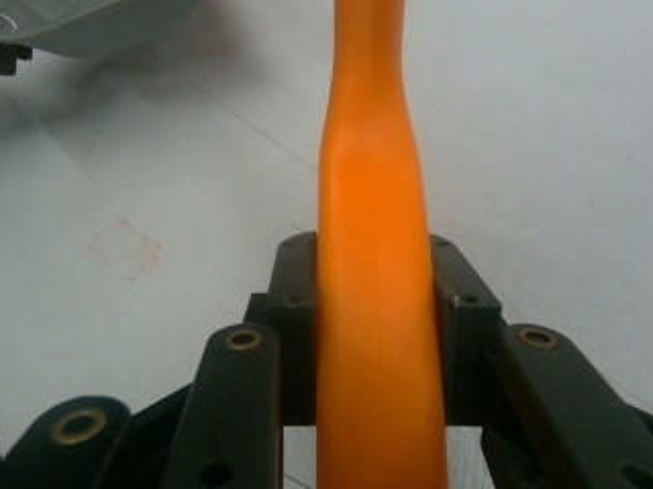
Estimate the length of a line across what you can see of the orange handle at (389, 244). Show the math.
True size: about 2.2 cm
Opposite edges: (319, 246), (427, 243)
Apparent size = sqrt((427 - 319)^2 + (246 - 243)^2) = 108 px
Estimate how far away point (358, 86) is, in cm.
10.4
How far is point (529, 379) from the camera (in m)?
0.061
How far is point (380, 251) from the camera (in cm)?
8.6
